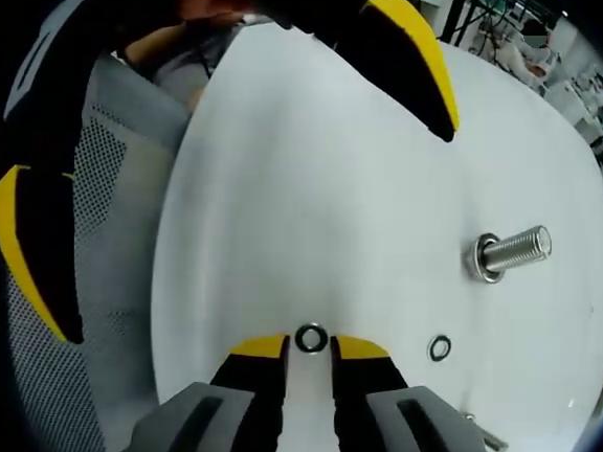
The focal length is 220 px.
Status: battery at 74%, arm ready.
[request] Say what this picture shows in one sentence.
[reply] A gripper with black and yellow fingertips has a small metal ring between its fingers above a white table with a few other metal parts on it.
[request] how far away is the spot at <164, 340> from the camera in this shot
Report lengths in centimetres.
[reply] approx. 12.0 centimetres
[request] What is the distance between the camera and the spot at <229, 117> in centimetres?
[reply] approx. 17.5 centimetres
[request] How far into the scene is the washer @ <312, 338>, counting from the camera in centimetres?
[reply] approx. 11.9 centimetres
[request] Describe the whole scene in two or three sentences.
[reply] A white table with a curved edge holds a threaded metal bolt, a loose metal ring and part of another metal piece. Two black and yellow fingers at the bottom are on either side of a small ring, and larger black and yellow tips reach in from the top and left. Grey mesh material is on the left, and a cluttered room is blurred in the background.
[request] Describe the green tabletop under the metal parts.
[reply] The tabletop is white, not green.
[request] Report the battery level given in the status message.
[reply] The battery level is 74%.
